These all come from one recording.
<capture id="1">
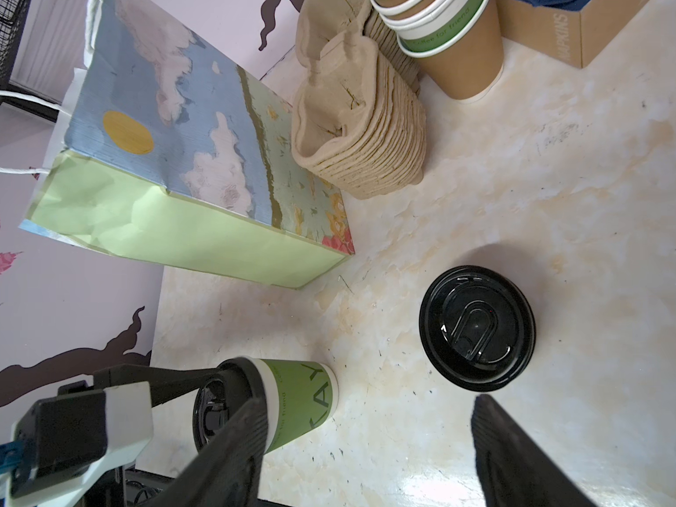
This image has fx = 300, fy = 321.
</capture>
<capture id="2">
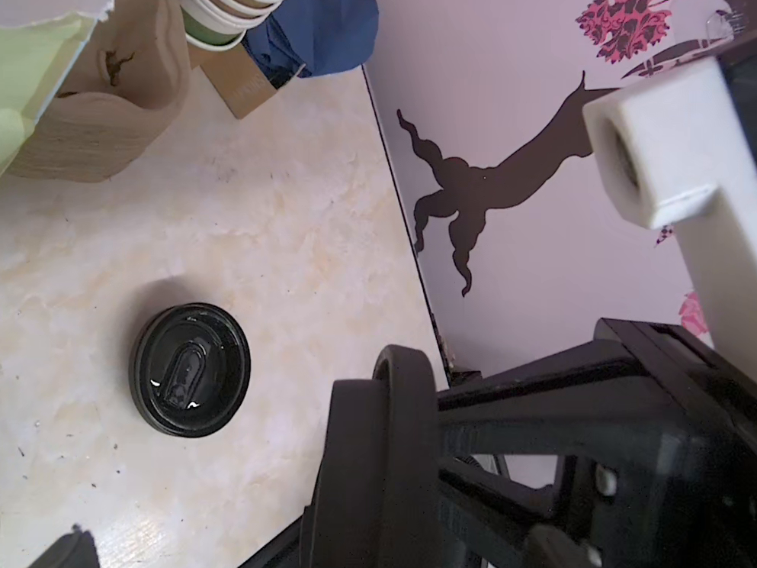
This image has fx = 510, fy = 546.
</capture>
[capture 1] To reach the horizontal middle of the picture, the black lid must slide left.
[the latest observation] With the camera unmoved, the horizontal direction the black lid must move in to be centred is right.
